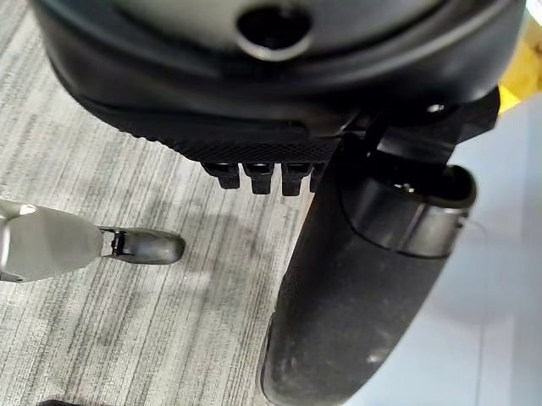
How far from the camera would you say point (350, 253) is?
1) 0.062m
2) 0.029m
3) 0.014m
1

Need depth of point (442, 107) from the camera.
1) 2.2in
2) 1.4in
1

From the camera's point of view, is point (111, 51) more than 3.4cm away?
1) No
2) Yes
2

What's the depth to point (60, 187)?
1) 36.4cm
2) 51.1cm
2

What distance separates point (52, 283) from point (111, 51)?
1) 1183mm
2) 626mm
2

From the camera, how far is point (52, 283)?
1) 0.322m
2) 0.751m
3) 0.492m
3

